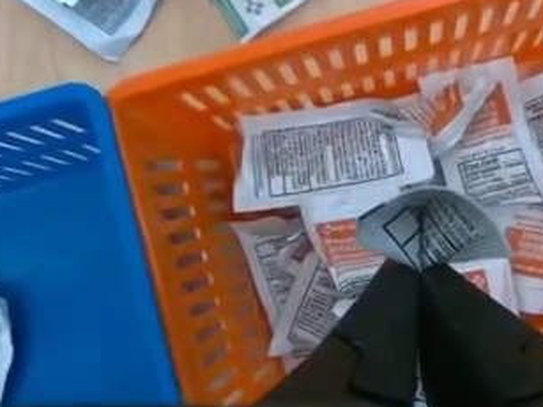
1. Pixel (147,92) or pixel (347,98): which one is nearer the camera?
Looks like pixel (147,92).
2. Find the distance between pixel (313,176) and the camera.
I'd say 7.1 inches.
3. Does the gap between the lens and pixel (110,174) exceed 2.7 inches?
Yes.
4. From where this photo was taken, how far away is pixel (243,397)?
6.8 inches or so.
